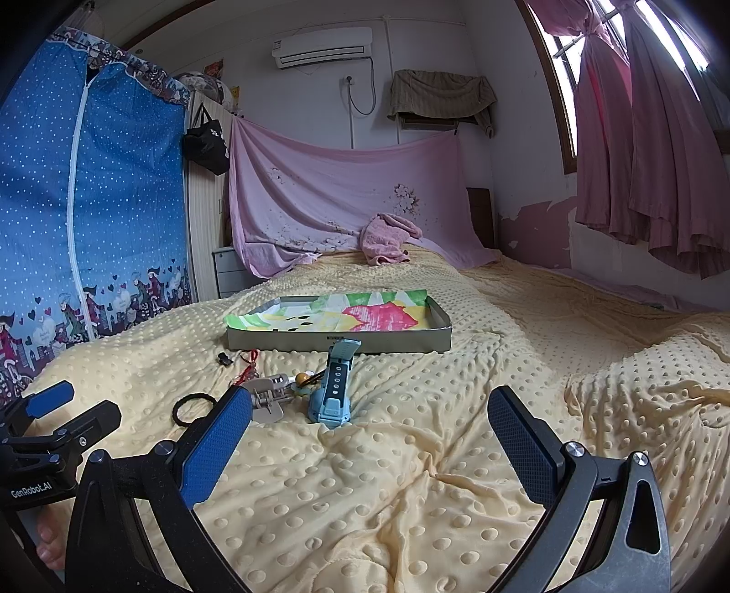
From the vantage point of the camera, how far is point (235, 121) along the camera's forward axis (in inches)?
64.19

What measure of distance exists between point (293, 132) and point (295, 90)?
16.45 inches

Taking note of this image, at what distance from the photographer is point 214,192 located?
1.509 metres

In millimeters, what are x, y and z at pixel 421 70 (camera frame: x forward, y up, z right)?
(1520, 1791, 410)

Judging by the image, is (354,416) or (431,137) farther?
(431,137)

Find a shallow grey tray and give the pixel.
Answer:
(338, 340)

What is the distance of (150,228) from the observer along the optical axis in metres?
0.902

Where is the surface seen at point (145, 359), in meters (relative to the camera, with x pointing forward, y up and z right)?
(0.307, -0.075, -0.320)

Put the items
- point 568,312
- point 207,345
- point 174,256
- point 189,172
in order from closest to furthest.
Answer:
point 207,345
point 568,312
point 174,256
point 189,172

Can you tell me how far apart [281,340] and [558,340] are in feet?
1.832

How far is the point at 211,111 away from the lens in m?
1.288

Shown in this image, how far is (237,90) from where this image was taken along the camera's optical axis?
5.422 ft

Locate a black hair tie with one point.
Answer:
(194, 407)

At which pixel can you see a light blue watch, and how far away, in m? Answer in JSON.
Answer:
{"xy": [336, 386], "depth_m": 0.253}

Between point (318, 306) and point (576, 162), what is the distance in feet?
4.151

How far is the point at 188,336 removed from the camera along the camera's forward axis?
43.1cm

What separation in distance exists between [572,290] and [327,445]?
1020 millimetres

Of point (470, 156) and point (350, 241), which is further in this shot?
point (470, 156)

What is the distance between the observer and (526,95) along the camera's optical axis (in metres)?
1.072

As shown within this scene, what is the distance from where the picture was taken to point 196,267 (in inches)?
54.78
